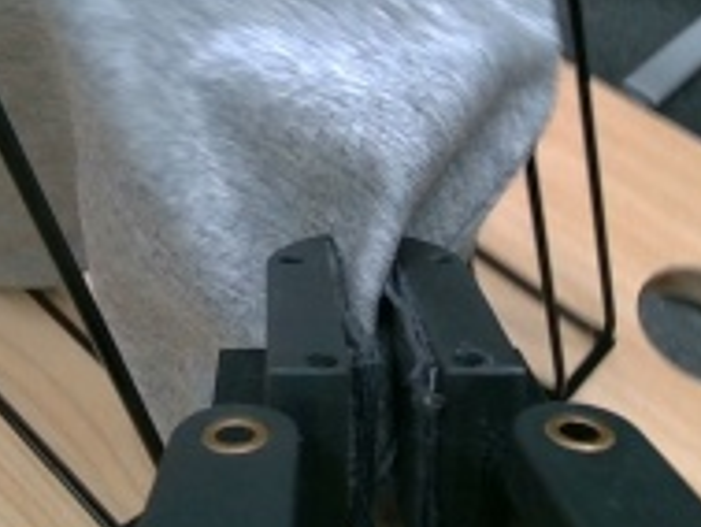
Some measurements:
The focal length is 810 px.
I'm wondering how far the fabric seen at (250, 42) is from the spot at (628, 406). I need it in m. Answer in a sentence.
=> It comes to 0.198 meters.
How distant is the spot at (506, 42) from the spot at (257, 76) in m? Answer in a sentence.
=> I get 0.037 meters.
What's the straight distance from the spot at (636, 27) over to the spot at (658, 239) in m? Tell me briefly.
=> About 1.295 meters.
